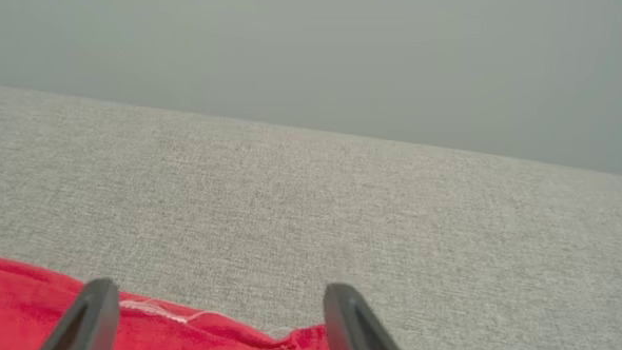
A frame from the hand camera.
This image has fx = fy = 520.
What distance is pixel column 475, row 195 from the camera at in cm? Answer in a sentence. From where the picture was taken, pixel column 475, row 195 is about 31.0 centimetres away.
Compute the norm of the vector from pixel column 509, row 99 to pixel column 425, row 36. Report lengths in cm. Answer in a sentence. The segment joining pixel column 509, row 99 and pixel column 425, row 36 has a length of 10.9 centimetres.
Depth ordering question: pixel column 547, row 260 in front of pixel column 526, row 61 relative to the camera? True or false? True.
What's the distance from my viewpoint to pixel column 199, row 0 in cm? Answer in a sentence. The distance between the camera and pixel column 199, row 0 comes out to 52.4 centimetres.
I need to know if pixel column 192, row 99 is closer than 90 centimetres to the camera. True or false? True.
